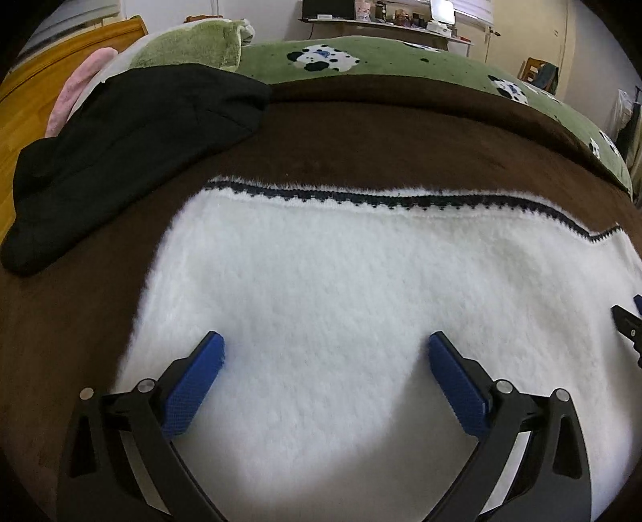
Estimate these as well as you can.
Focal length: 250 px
- Of the black garment at (x=129, y=149) and the green cow-print blanket at (x=401, y=60), which one is farther from the camera?
- the green cow-print blanket
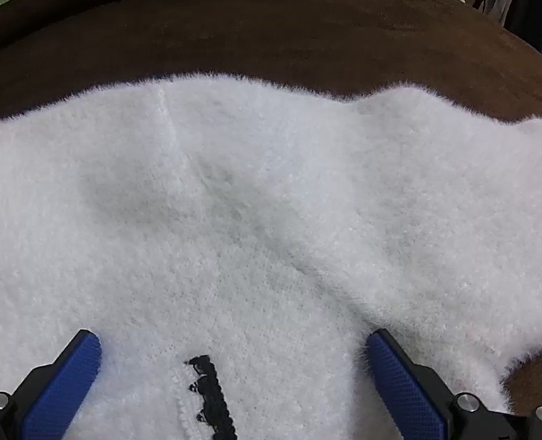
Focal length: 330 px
- Of the fluffy white cardigan at (x=226, y=223) and the brown blanket at (x=279, y=17), which one is farther from the camera?
- the brown blanket
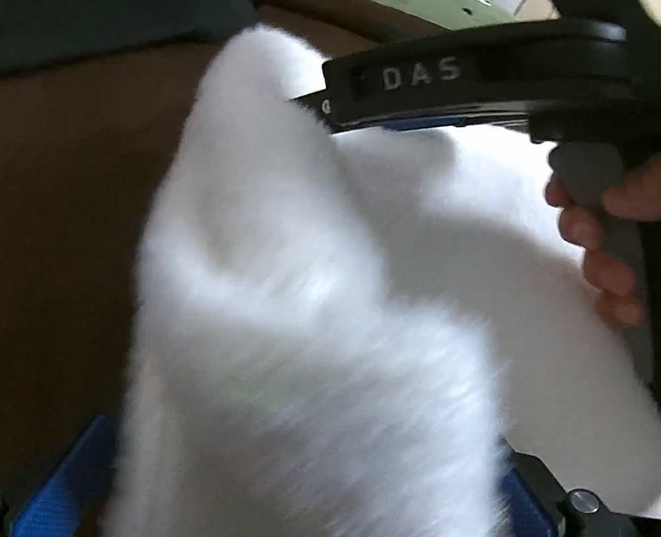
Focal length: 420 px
- Of the surface at (x=74, y=117) and the surface at (x=93, y=22), which one is farther from the camera?
- the surface at (x=93, y=22)
